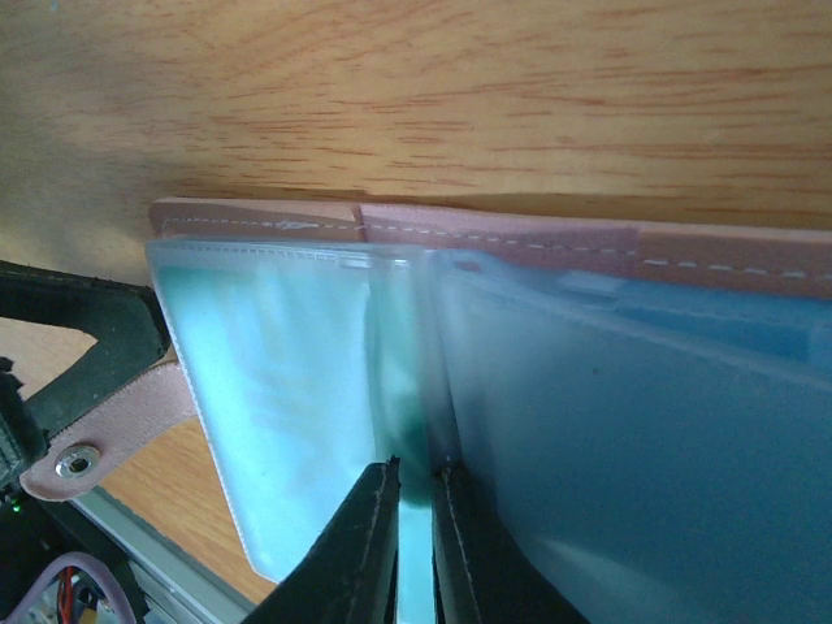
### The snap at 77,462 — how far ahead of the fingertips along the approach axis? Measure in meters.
About 0.022 meters, forward only.

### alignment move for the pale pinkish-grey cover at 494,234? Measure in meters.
Go 0.010 meters right and 0.051 meters up.

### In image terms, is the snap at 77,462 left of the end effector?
yes

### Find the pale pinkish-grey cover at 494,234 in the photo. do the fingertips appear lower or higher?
The fingertips are lower in the photo.

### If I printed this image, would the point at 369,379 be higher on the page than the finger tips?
Yes.

